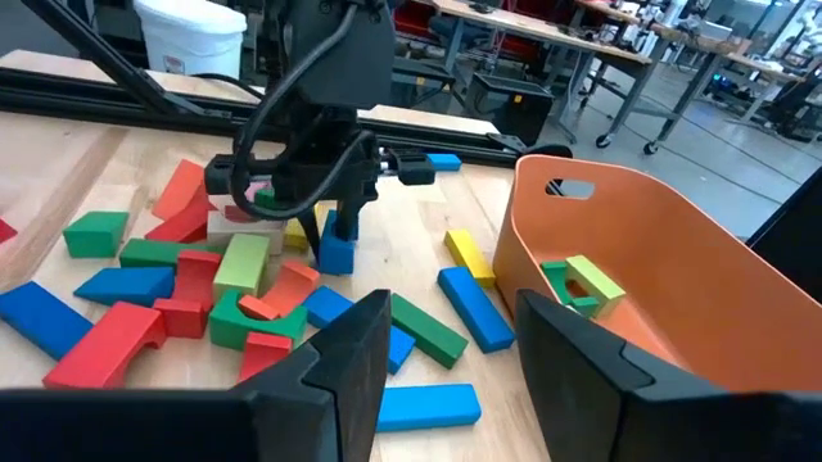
**Does the green block located at (93, 235) fall outside a 18 centimeters radius around the gripper's fingertips?**
Yes

**To avoid the yellow block located at (460, 244), does the gripper go right or left?**
Left

**moving the gripper 69 centimeters forward: do the fingertips end up past the yellow block located at (460, 244)?**
Yes

